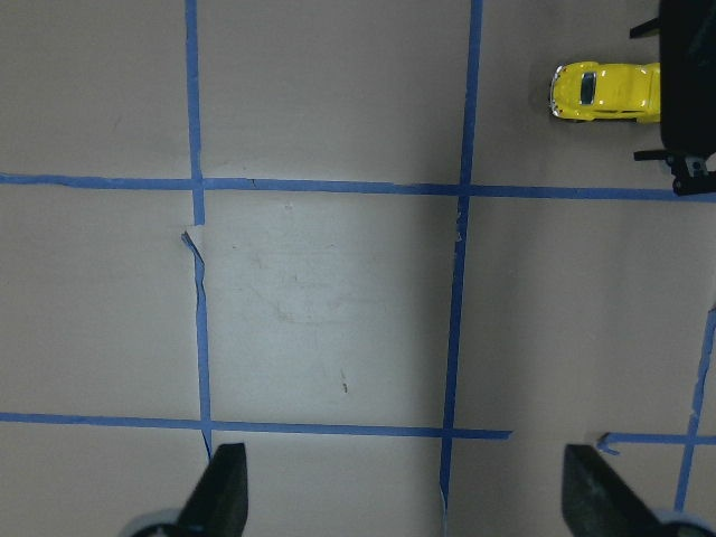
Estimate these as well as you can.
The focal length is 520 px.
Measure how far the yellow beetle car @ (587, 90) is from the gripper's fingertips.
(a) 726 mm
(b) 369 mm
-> (b)
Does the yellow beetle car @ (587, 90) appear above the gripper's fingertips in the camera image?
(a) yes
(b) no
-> (a)
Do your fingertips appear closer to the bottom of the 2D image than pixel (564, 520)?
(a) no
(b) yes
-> (a)
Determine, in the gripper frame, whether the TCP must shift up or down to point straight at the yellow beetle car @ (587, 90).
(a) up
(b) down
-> (a)
